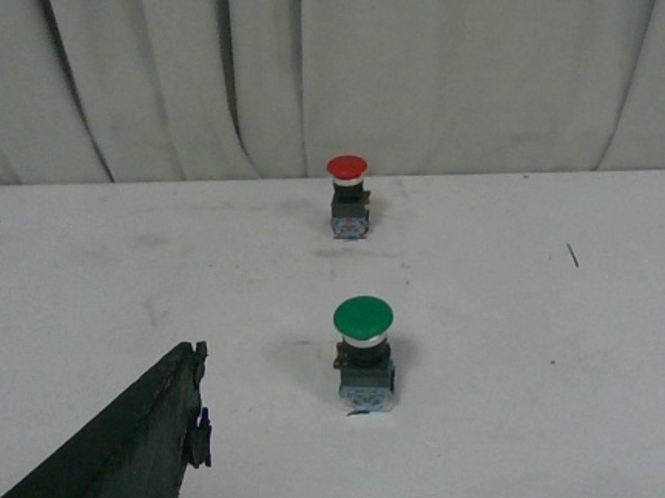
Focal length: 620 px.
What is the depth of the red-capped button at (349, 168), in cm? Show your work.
Actual span ~ 3.6 cm
Opposite edges: (327, 168), (366, 168)
Span in the image = 366 - 327 = 39 px
Distance from the camera = focal length * actual span / span in the image = 620 * 3.6 / 39 = 57.2 cm
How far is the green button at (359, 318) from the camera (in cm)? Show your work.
Actual span ~ 3.7 cm
Opposite edges: (334, 318), (392, 318)
Span in the image = 392 - 334 = 58 px
Distance from the camera = focal length * actual span / span in the image = 620 * 3.7 / 58 = 39.6 cm
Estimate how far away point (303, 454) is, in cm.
38.9
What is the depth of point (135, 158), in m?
0.69
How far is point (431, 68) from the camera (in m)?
0.61
